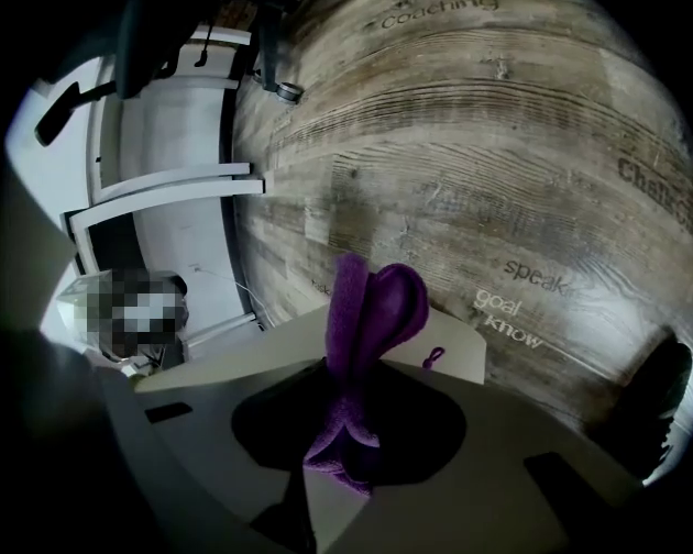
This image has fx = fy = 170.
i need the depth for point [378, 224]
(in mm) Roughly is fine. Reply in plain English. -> Approximately 263mm.
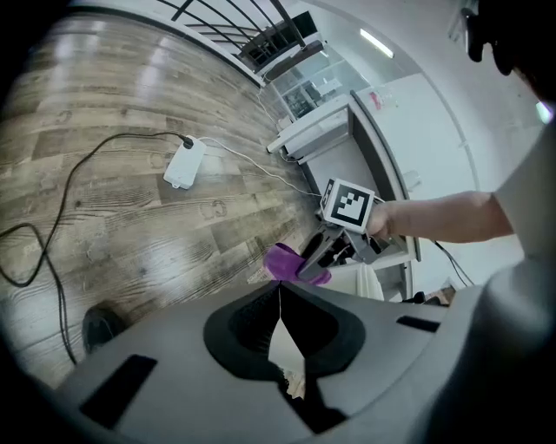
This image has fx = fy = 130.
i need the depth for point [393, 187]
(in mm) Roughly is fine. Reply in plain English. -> Approximately 623mm.
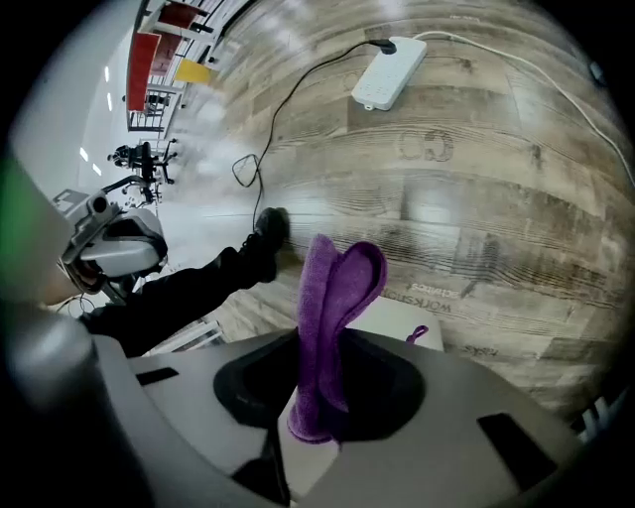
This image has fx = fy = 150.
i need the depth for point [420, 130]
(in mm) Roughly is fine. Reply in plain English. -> Approximately 207mm.
